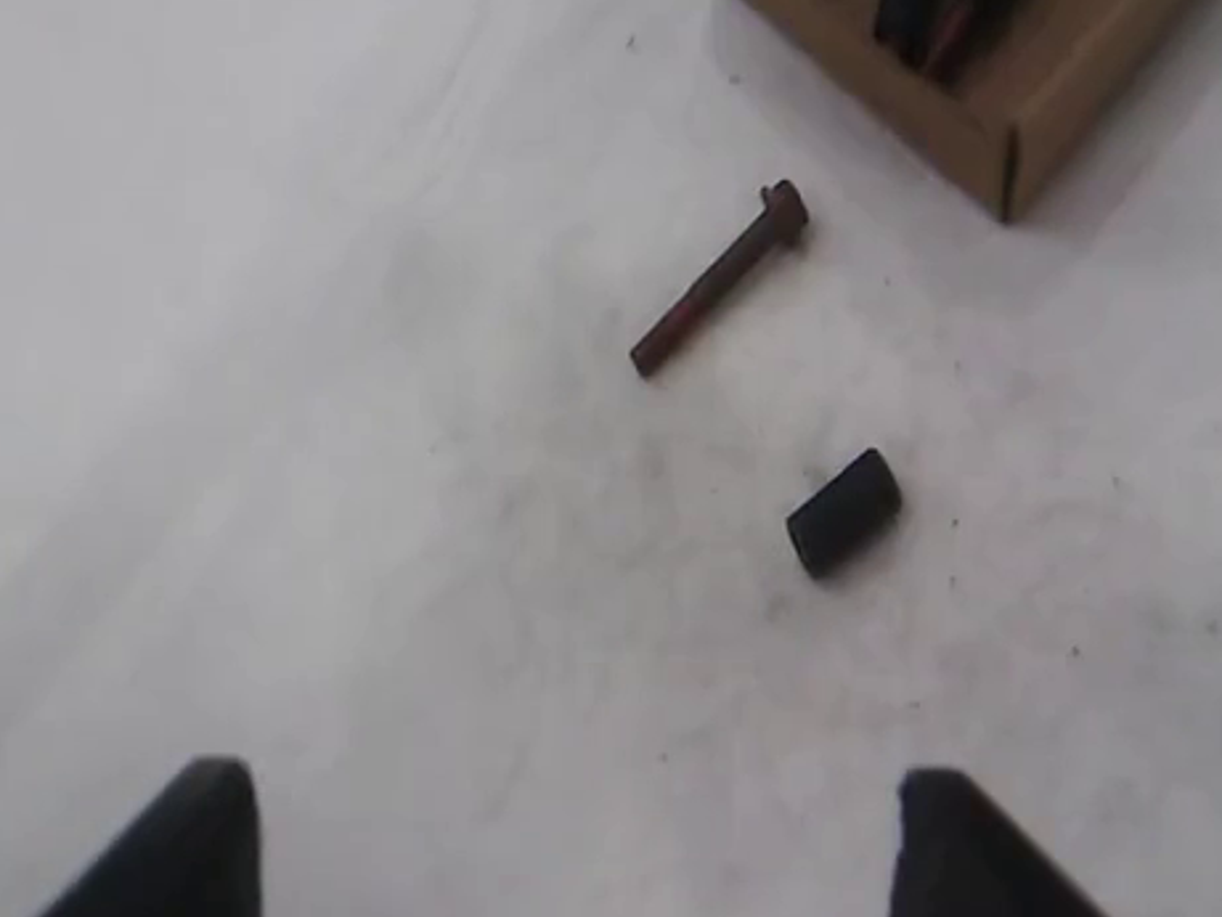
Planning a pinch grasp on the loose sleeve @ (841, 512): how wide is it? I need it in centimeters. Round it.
2 centimeters
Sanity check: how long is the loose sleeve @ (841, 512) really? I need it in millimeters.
33 millimeters
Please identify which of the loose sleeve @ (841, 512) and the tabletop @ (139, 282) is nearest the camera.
the loose sleeve
